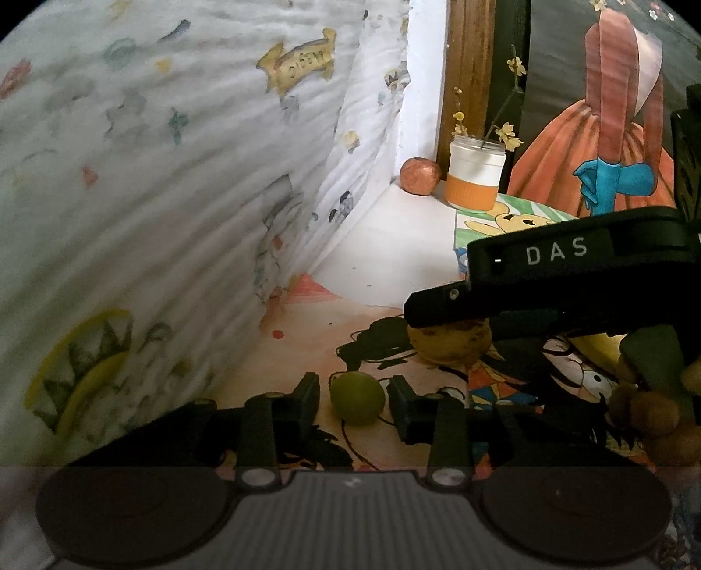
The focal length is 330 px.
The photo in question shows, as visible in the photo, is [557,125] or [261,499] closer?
[261,499]

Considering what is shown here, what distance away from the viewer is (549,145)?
58.7 centimetres

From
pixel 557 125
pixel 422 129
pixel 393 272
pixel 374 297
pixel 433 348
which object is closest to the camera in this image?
pixel 433 348

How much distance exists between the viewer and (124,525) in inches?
1.44

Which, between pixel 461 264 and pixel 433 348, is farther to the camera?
pixel 461 264

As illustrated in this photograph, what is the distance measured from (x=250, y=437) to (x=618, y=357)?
0.233 meters

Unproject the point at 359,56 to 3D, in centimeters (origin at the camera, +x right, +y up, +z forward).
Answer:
(0.5, 19.6, 20.3)

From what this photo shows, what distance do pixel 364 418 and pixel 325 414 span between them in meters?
0.021

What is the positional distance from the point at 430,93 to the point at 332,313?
17.49 inches

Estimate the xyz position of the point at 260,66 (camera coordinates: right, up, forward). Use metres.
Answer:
(-0.033, 0.084, 0.090)

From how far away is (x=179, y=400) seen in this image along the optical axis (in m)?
0.100

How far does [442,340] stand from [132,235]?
0.149 metres

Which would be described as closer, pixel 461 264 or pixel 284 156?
pixel 284 156

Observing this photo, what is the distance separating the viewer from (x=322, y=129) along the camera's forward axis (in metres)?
0.156

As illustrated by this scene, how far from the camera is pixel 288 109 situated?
117 mm

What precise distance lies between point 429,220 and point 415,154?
190 millimetres

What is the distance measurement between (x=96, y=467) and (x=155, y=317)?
4.5cm

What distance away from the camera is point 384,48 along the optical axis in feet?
0.720

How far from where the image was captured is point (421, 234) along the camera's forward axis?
0.352 m

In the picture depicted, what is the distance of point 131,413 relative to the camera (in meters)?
0.074

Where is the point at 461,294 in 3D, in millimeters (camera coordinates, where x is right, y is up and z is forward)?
(41, 4, 118)

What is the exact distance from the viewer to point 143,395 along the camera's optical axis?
7.9 centimetres

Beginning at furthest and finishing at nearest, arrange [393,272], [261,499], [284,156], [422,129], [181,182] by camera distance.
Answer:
[422,129] → [393,272] → [284,156] → [181,182] → [261,499]
